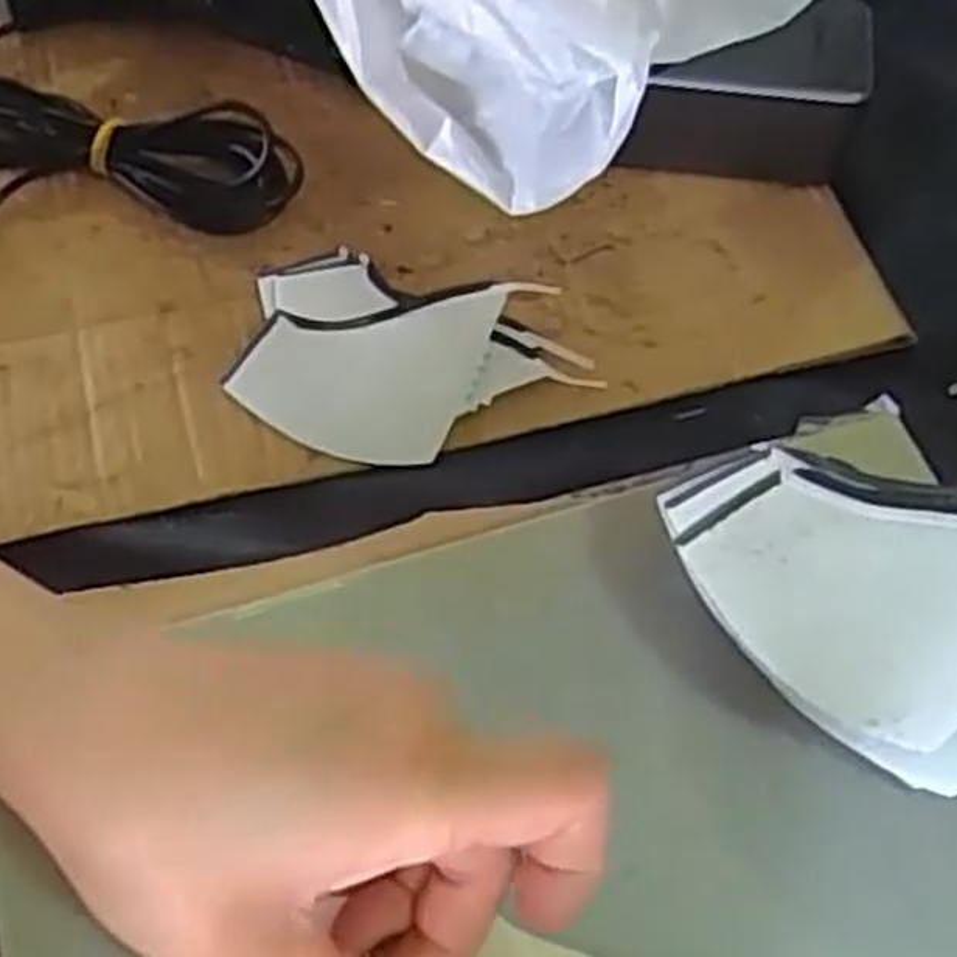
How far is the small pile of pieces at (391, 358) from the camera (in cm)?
41.9
